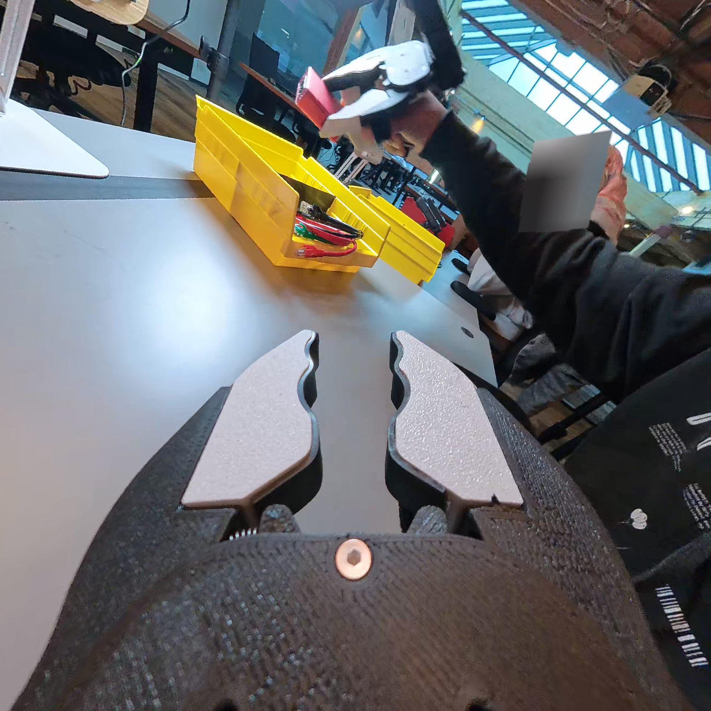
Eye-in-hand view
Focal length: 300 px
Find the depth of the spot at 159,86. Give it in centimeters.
347.8 cm.

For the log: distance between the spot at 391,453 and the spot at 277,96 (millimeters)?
3804 mm.

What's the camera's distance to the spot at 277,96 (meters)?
2.846 m.

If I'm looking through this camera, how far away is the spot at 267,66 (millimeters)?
3004 mm.

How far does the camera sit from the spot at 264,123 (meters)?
3.032 m.

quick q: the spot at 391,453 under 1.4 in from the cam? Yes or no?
No.

